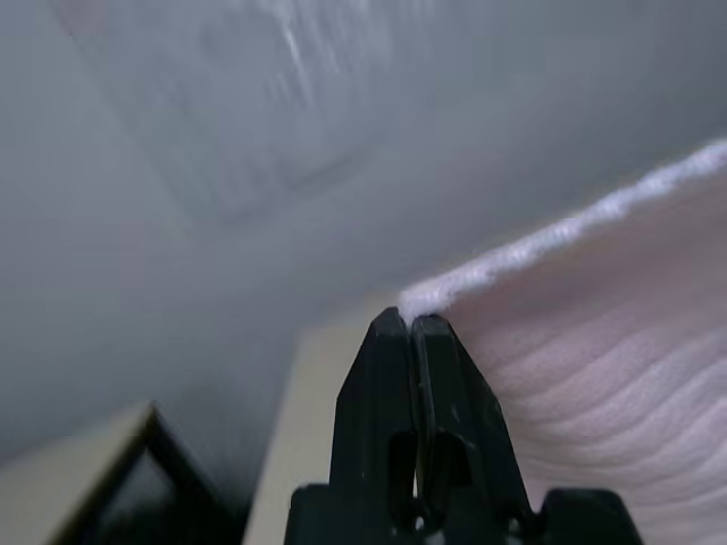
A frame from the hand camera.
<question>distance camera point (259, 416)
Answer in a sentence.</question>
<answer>The distance from the camera to point (259, 416) is 1.57 meters.</answer>
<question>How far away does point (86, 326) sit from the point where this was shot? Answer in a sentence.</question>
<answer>Measured from the camera, point (86, 326) is 1.43 meters away.</answer>
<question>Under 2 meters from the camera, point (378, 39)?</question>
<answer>yes</answer>
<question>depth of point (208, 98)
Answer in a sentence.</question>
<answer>Seen from the camera, point (208, 98) lies at a depth of 1.21 meters.</answer>
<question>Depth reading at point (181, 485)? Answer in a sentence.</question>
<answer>Point (181, 485) lies at roughly 1.10 meters from the camera.</answer>
